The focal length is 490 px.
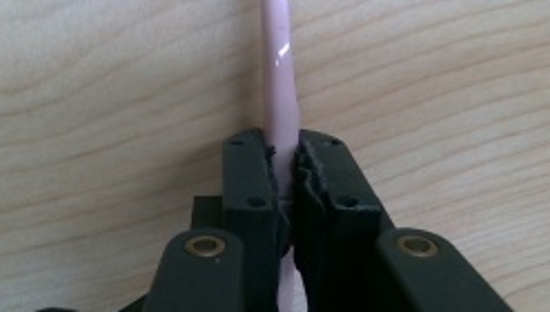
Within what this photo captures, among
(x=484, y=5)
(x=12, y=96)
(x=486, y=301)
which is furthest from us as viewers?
(x=484, y=5)

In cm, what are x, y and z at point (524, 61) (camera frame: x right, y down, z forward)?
(6.1, -2.3, 12.4)

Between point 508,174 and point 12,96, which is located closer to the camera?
point 12,96

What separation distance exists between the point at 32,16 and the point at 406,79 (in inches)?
3.29

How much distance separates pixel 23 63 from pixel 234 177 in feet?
0.171

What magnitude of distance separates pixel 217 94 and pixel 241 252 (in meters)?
0.046

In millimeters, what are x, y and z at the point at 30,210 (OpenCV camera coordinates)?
(-53, 12, 100)

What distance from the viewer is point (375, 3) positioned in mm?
112

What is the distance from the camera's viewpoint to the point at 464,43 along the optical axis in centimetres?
11.9

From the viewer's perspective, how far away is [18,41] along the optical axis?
94 mm

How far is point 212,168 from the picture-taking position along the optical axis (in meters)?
0.109

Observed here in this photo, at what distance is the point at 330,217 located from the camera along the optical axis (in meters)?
0.077

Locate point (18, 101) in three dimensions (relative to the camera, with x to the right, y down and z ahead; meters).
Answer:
(-0.053, -0.011, 0.096)

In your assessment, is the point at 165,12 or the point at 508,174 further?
the point at 508,174

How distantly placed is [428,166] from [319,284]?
0.055 m

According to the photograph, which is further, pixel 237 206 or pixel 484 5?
pixel 484 5

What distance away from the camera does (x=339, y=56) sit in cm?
11.2

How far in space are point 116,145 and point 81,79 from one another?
0.052 ft

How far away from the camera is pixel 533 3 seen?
12.2 cm

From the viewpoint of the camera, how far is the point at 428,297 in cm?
6.3

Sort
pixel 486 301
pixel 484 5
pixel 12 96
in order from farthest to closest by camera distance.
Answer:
1. pixel 484 5
2. pixel 12 96
3. pixel 486 301

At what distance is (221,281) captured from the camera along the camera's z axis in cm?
6.5

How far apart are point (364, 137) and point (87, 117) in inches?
2.48
